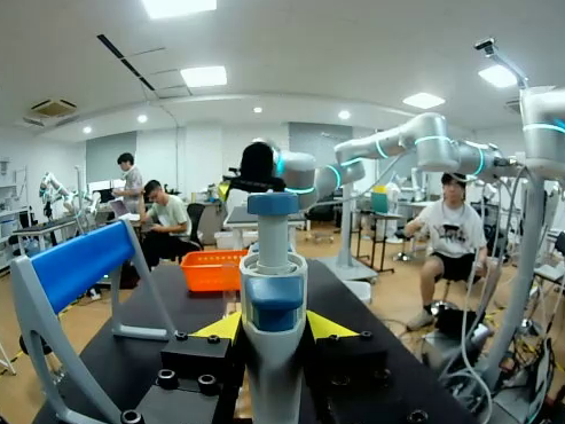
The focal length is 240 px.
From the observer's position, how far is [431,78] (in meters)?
2.676

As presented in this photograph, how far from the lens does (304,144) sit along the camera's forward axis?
568.5cm

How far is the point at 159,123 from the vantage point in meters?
4.652

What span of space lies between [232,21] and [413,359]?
8.547 ft

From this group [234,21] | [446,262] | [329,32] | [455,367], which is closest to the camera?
[455,367]

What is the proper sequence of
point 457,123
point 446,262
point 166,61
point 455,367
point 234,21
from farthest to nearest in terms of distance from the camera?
point 457,123
point 166,61
point 234,21
point 446,262
point 455,367

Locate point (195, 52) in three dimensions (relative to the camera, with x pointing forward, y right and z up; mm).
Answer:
(2230, -972, 1857)

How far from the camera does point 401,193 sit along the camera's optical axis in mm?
4821

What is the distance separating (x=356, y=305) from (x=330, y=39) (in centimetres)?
264.4

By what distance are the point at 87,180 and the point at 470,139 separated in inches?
399.11

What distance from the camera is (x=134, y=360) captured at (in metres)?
0.348

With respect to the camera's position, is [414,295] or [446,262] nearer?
[446,262]

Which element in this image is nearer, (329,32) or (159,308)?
(159,308)

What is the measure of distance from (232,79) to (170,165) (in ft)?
9.430

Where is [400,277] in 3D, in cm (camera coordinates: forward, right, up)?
(261.1, 142.6, -77.5)

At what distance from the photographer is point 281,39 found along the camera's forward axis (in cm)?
215.8

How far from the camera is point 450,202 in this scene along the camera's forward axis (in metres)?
1.369

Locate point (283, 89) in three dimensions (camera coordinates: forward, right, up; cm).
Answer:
(376.6, 3.6, 207.1)

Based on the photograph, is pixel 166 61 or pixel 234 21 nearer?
pixel 234 21

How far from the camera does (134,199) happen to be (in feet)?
8.995

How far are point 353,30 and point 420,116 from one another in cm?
201.3

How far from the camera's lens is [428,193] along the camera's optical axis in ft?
14.996

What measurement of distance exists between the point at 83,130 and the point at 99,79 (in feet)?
8.162
